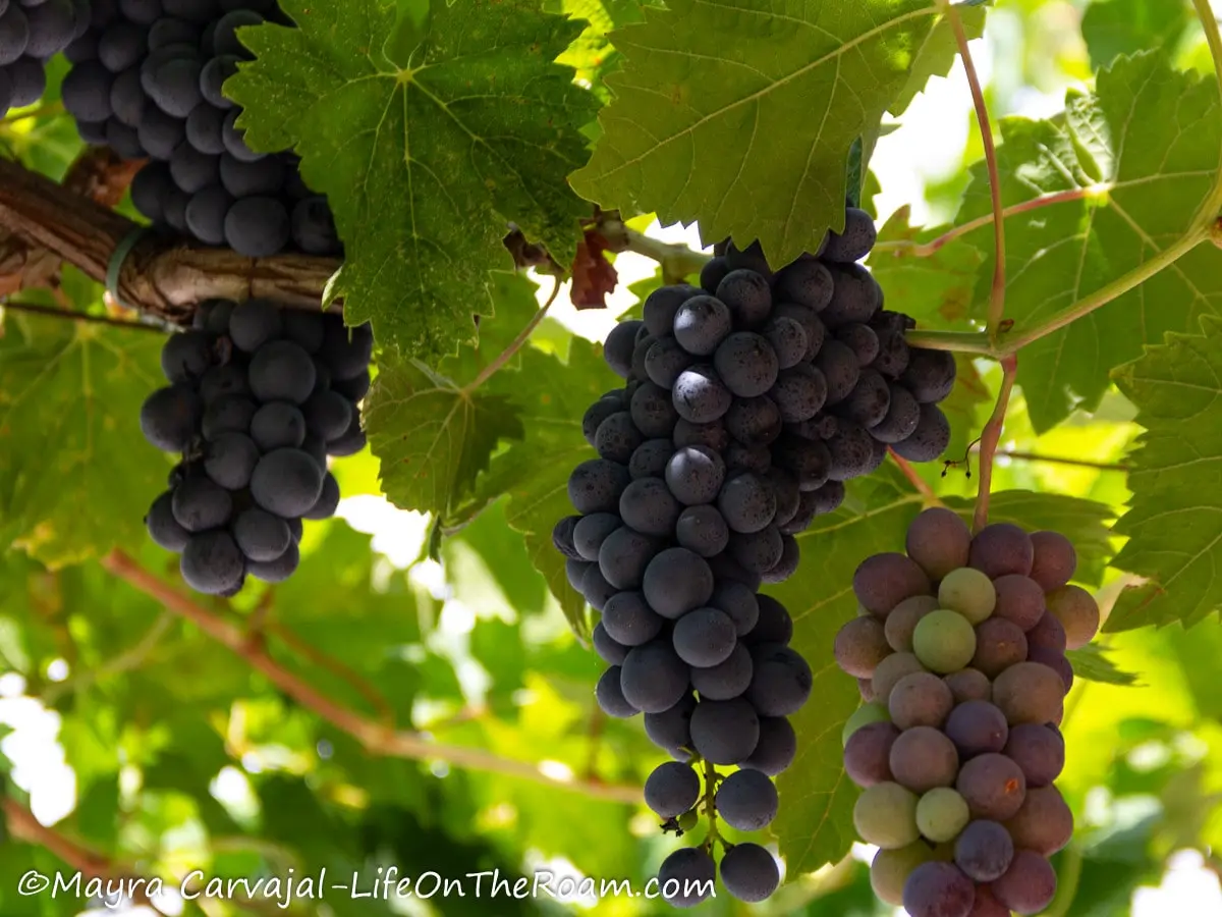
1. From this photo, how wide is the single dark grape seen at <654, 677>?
About 0.6 inches.
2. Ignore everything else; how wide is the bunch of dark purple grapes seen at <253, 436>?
Somewhere near 2.4 inches.
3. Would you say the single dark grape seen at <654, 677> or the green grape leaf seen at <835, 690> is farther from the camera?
Farther: the green grape leaf
